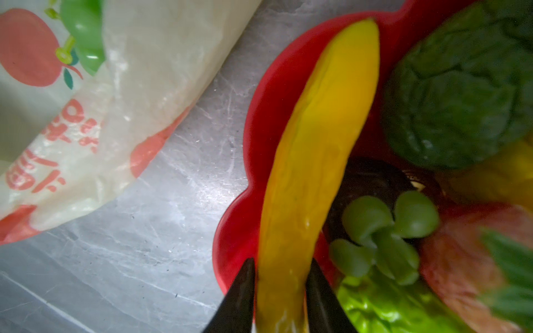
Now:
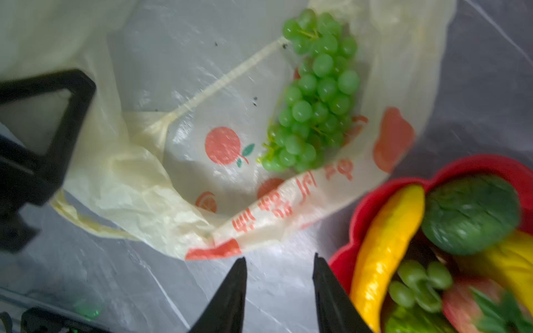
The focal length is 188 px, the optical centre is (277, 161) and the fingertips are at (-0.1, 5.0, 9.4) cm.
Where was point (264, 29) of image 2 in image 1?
out of view
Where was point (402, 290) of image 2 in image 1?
[349, 252]
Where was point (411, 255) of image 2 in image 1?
[363, 189]
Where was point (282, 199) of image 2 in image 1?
[89, 113]
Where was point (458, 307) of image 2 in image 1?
[452, 268]
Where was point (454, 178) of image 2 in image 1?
[447, 14]
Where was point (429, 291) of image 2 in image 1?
[396, 246]
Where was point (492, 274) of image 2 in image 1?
[514, 194]
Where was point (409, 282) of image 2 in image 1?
[360, 235]
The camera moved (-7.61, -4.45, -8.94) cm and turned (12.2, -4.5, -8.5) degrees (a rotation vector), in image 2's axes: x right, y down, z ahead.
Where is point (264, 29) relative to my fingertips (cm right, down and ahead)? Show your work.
Match in image 1: out of view, so can't triangulate
Depth by eye ≈ 22.9 cm
Right of the camera ≈ -1.7 cm
Down from the camera ≈ -15.1 cm
From the fingertips = (right, down, depth) - fingertips = (-1.7, -15.1, 22.9) - (-0.1, 5.0, 9.4) = (-1.6, -20.1, 13.5) cm
Between the fingers? no
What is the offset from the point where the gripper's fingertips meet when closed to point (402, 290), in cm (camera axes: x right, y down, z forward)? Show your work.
Match in image 1: (349, 252)
Lens distortion: small
Corrected for the turn = (349, 252) rotated by (-12.2, 4.5, 8.5) degrees = (359, 326)
Disparity in x = 359 - 402 = -43 px
Pixels from centre = 359 - 277 = 82 px
Depth = (focal length · move right - pixels from centre · move ahead) / disparity = (188 · (-7.61) - 82 · (-8.94)) / (-43) = (-1430.68 - (-733.08)) / (-43) = -697.6 / (-43) = 16.2 cm
Right of the camera ≈ 10.7 cm
Down from the camera ≈ 10.6 cm
From the fingertips = (right, down, depth) - fingertips = (10.7, 10.6, 16.2) - (-0.1, 5.0, 9.4) = (10.8, 5.6, 6.8) cm
Between the fingers? no
